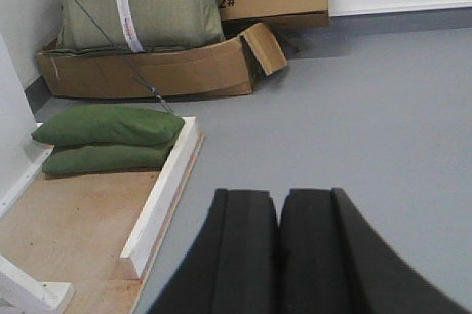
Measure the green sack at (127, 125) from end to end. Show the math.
True size ≈ 44.7 cm
Opposite edges: (43, 125), (183, 125)
Size in the image = 183 - 43 = 140 px
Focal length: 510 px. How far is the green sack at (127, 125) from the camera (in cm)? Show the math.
Depth = focal length × true size / size in the image = 510 × 44.7 / 140 = 162.8 cm
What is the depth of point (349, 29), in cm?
245.6
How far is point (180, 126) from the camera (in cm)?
168.8
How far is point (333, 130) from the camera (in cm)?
176.4
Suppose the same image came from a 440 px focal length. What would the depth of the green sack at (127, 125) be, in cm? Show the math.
Depth = focal length × true size / size in the image = 440 × 44.7 / 140 = 140.5 cm
